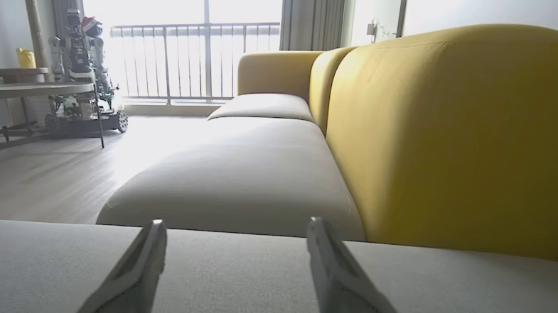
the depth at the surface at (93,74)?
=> 265.6 centimeters from the camera.
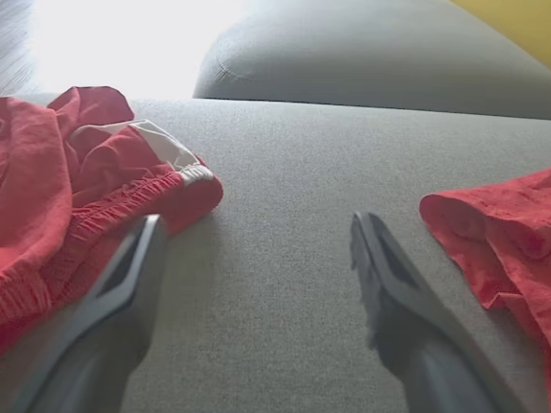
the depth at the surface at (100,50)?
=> 153.8 centimeters from the camera.
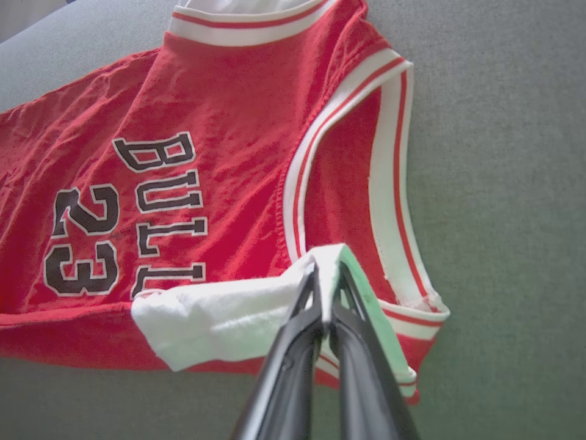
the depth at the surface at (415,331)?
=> 15.2 centimeters from the camera.
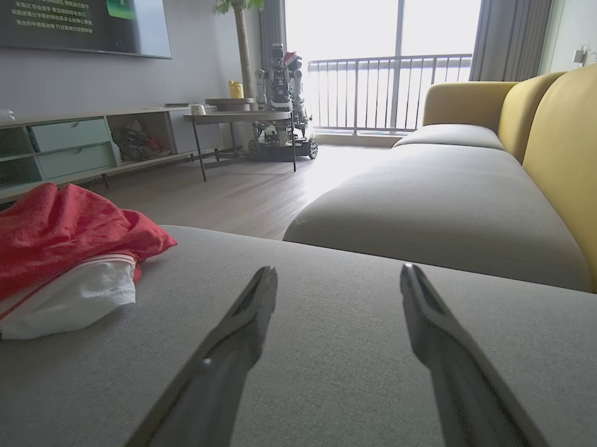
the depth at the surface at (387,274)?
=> 34.3 centimeters from the camera.
